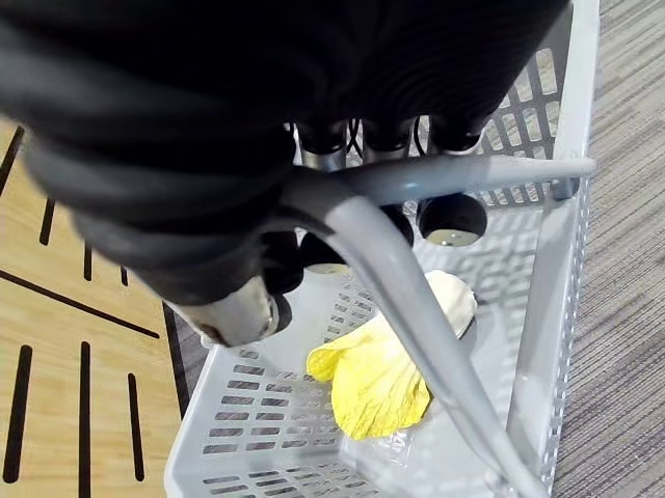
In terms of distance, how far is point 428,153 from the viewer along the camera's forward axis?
10.2cm

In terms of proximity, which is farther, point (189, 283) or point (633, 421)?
point (633, 421)

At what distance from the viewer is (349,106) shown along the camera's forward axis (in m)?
0.07

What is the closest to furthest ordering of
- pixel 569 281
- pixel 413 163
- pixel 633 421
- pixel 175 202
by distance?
pixel 175 202, pixel 413 163, pixel 569 281, pixel 633 421

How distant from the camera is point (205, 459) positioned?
0.861 feet

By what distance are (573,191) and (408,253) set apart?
138 millimetres

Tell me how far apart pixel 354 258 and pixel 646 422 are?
0.53 m

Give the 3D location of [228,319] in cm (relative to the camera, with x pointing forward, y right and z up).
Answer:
(8.1, -2.5, -1.5)

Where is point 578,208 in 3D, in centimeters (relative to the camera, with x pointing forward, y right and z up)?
(15.7, 12.7, 2.7)

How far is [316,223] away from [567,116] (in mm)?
184

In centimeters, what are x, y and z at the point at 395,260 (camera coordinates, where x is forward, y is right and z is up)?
(6.9, 1.6, 0.0)

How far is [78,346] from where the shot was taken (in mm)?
739

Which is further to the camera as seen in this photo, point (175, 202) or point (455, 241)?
point (455, 241)

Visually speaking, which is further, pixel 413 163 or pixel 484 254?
pixel 484 254

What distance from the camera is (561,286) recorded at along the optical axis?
15.0 cm

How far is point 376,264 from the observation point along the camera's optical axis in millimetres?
70

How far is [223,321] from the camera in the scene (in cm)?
8.1

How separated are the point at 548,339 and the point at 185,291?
16.0 centimetres

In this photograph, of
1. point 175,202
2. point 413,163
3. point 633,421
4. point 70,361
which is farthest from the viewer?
point 70,361

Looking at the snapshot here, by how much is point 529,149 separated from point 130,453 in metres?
0.88

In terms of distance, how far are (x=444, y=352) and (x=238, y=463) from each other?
0.27 m

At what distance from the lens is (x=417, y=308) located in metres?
0.07

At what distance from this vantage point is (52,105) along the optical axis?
40 millimetres
